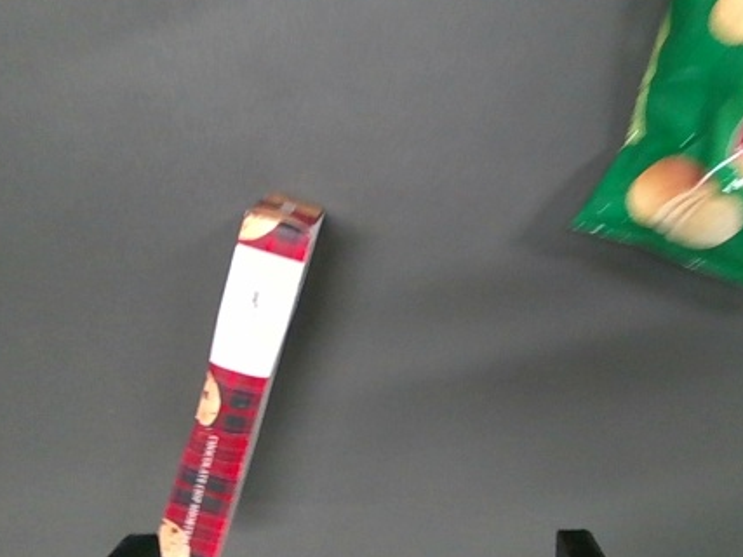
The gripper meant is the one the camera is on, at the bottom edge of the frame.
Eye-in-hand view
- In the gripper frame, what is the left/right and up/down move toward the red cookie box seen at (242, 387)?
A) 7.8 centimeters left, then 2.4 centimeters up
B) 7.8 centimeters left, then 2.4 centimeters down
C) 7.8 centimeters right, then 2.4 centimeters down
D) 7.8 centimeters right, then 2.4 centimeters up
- B
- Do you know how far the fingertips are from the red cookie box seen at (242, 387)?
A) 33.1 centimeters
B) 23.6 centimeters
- B
